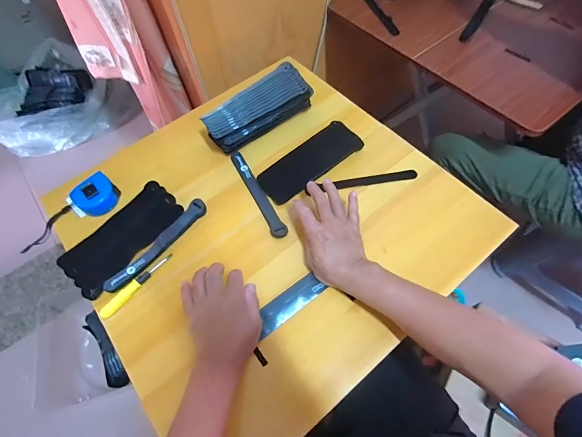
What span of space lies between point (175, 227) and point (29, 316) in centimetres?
79.7

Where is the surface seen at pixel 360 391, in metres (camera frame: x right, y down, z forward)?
(0.103, 0.259, 0.495)

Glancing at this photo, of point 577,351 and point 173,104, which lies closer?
point 577,351

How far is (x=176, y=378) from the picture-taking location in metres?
0.46

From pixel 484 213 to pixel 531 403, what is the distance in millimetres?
307

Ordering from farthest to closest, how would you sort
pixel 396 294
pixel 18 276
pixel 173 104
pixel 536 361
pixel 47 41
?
pixel 47 41, pixel 18 276, pixel 173 104, pixel 396 294, pixel 536 361

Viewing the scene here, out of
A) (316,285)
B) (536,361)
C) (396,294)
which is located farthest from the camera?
(316,285)

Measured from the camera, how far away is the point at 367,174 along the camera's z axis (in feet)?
2.02

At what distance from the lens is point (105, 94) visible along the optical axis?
1.34m

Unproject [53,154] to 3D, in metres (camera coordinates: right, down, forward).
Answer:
(-0.956, -0.256, 1.331)

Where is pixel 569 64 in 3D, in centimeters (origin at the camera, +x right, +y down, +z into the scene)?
(62.8, -34.7, 74.5)

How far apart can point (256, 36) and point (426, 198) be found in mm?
540

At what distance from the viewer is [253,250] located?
1.761ft

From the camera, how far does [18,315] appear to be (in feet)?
3.28

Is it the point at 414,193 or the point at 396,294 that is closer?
the point at 396,294

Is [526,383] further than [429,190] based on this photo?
No

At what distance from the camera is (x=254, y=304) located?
0.47 metres

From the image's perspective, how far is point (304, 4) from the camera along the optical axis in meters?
0.78

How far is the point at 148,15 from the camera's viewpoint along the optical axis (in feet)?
2.35

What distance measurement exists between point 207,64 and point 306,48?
275 mm

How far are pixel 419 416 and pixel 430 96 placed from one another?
2.405 feet

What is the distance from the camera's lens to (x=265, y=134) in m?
0.66

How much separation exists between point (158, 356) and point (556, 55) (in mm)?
1016
